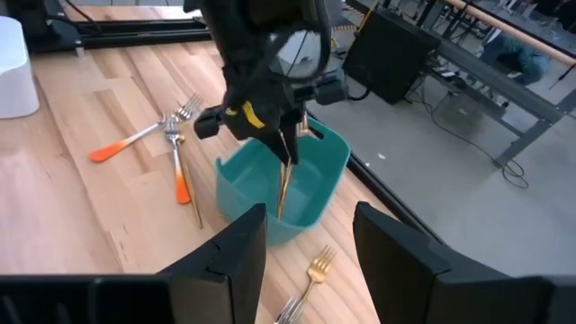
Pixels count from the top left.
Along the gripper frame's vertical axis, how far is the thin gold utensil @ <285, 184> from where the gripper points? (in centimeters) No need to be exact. It's 12 centimeters down.
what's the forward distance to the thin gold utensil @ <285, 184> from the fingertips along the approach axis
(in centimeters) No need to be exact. 29 centimeters.
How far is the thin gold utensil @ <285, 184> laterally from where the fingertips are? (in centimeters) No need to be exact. 1 centimeter left.
